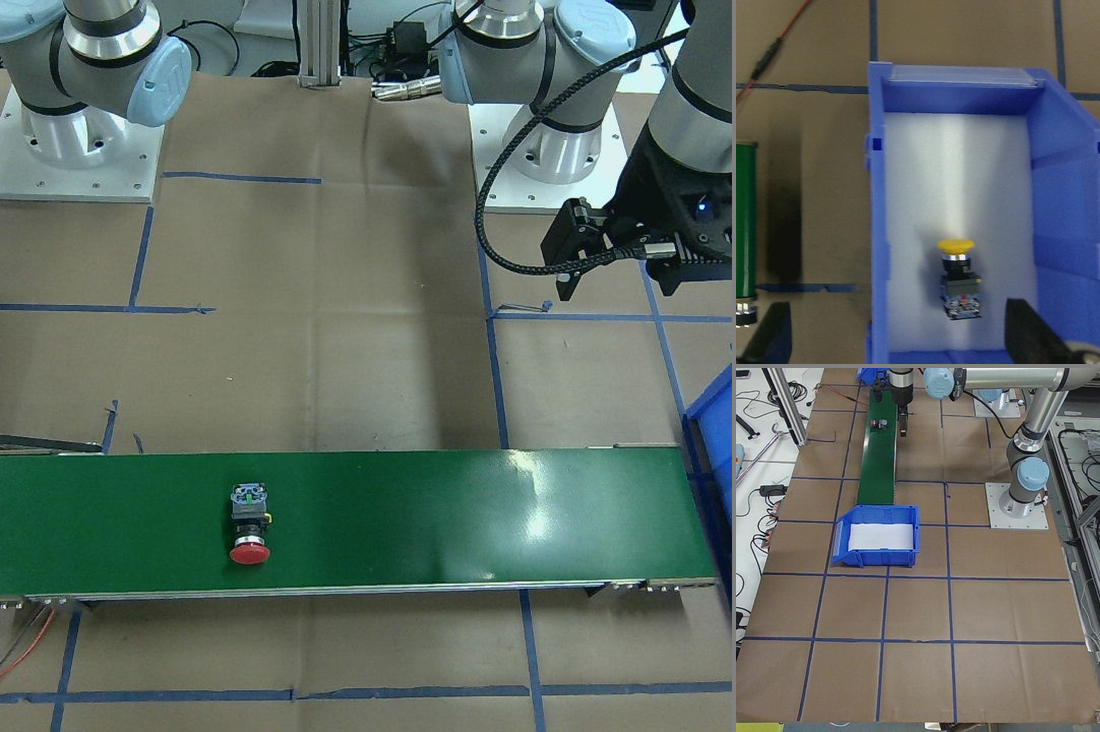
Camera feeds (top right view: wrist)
**Question:** is the yellow-capped button at (957, 277) left of the jaws
True or false?
**Answer:** false

**Question:** How far does the yellow-capped button at (957, 277) lie from the point of view of this shot? (in centimetres) Roughly is fine.
**Answer:** 37 cm

